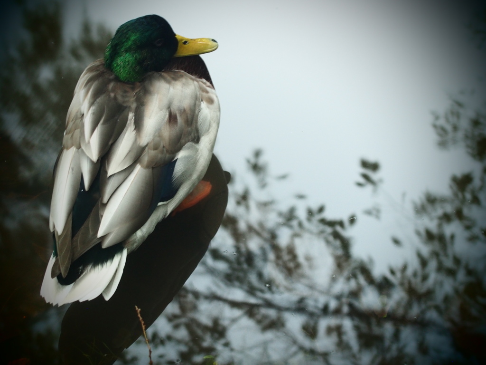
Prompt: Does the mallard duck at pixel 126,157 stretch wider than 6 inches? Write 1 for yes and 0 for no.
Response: 1

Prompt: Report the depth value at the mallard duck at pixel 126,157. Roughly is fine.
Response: 25 inches

